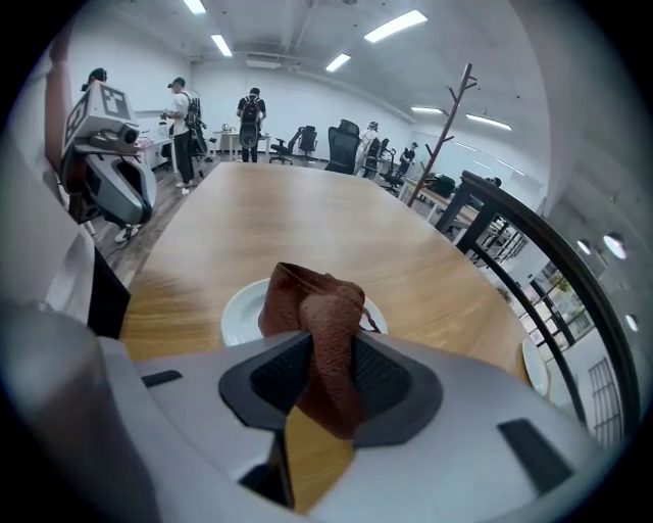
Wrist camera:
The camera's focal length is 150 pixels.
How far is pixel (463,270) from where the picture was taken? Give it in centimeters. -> 35.4cm
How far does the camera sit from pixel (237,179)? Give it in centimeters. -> 42.5cm
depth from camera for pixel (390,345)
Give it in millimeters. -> 73mm
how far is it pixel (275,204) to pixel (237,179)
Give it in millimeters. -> 228mm
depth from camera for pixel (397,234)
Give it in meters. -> 0.389m
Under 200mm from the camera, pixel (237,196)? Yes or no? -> no
